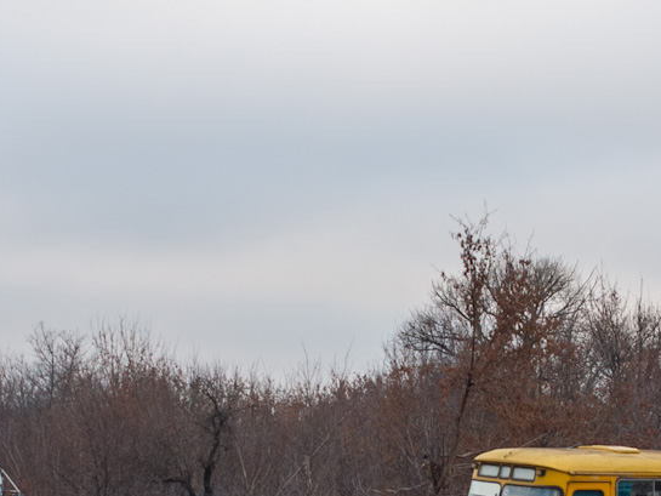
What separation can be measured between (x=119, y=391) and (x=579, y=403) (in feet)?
67.0

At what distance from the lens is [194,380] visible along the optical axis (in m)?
44.7

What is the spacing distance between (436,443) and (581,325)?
71.3 ft

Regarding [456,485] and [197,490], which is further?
[197,490]

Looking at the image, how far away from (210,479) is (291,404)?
7327 mm

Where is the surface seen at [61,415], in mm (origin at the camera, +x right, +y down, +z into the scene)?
(-10241, 6389, 50494)

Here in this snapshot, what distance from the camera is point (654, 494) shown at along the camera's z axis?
742 inches

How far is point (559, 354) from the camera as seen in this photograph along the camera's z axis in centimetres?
3154

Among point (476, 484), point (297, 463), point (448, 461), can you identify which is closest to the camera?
point (476, 484)

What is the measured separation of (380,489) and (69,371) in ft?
103

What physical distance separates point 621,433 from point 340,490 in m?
8.94

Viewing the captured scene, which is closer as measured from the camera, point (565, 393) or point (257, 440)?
point (565, 393)

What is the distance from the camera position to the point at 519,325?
3147 centimetres

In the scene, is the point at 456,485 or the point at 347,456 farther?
the point at 347,456

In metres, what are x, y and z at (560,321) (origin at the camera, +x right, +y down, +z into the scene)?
(5.72, 1.83, 32.50)

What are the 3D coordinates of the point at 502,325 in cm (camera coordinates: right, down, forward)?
(412, 186, 3140)

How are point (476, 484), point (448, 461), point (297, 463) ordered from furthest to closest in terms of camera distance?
1. point (297, 463)
2. point (448, 461)
3. point (476, 484)

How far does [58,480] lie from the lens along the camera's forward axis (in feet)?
137

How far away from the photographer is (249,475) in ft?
122

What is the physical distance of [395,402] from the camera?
31.9m

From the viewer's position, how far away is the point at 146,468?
131 ft

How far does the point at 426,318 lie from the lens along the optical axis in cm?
6209

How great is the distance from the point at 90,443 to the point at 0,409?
2180 centimetres
